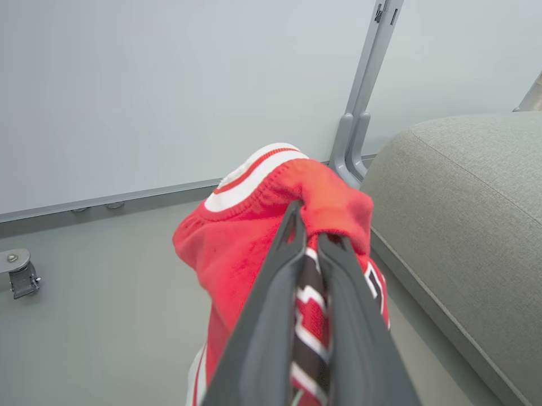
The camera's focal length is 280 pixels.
Point (140, 106) — depth?
Answer: Roughly 0.523 metres.
In terms of distance to the camera, which is greater: point (231, 208) or point (234, 140)?
Answer: Point (234, 140) is further away.
Tell me how far into the scene point (181, 118) sits, measured from the camera.
Answer: I'd say 0.567 metres.
